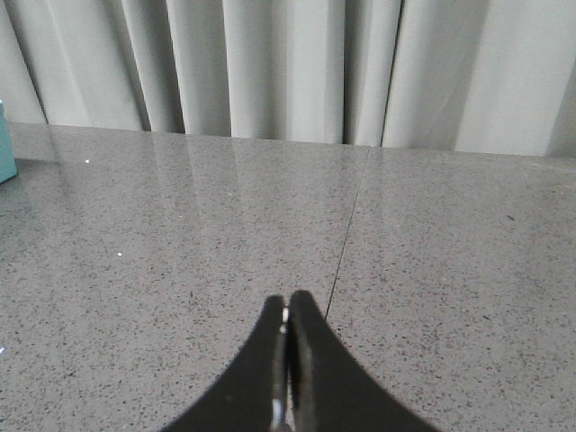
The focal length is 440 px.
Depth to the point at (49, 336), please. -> Roughly 0.349 m.
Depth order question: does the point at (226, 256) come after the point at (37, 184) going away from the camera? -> no
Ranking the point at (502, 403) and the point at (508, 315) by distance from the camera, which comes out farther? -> Farther: the point at (508, 315)
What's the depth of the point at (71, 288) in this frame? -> 0.400 m, roughly.
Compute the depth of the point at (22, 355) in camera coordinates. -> Looks like 0.333 m.
